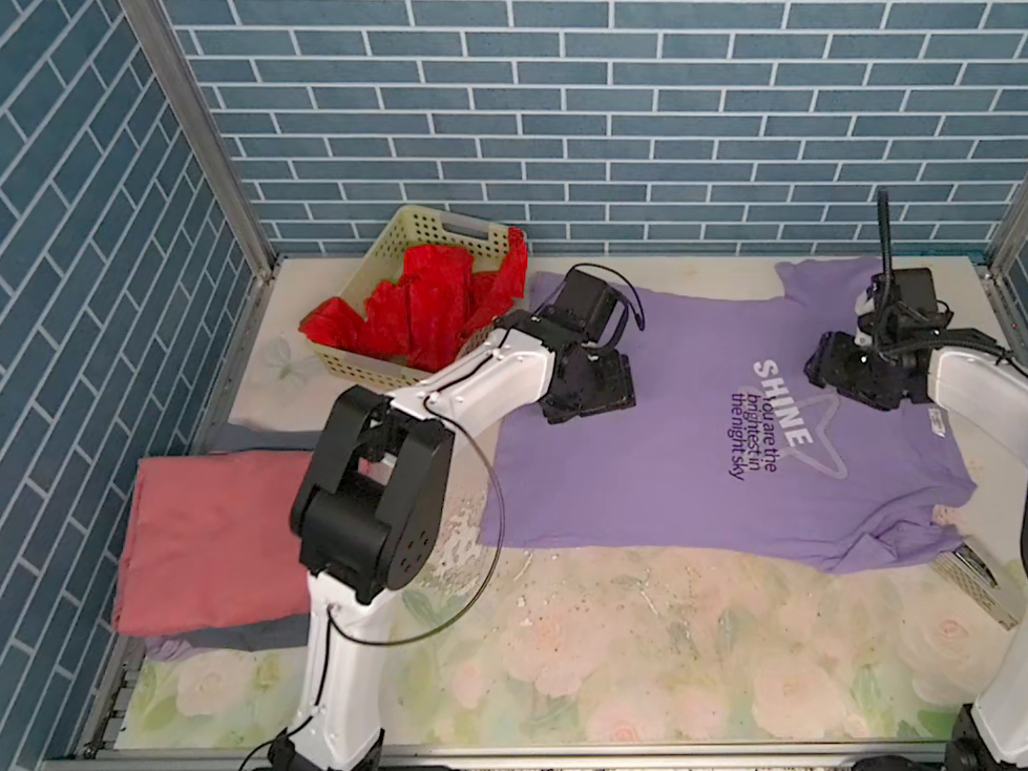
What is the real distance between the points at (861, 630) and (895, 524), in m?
0.14
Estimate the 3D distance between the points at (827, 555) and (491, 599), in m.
0.40
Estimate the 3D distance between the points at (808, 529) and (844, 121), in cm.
56.4
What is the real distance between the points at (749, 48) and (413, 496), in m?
0.74
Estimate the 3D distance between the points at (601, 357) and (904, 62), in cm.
56.5
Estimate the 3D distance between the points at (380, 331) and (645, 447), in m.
0.42
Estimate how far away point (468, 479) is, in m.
0.99
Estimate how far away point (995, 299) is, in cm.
122.9
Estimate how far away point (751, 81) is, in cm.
103.5
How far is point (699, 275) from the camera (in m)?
1.23
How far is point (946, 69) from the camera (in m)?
1.03
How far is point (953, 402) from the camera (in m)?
0.69
